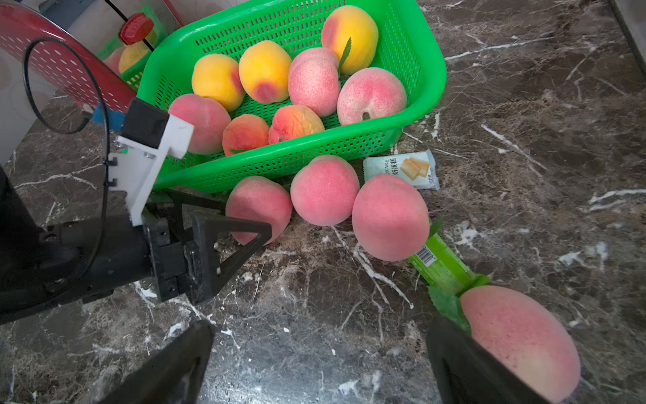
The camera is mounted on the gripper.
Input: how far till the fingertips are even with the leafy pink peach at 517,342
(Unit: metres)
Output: Estimated 0.04 metres.
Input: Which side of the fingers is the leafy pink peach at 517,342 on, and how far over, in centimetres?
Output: It comes to 13 centimetres right.
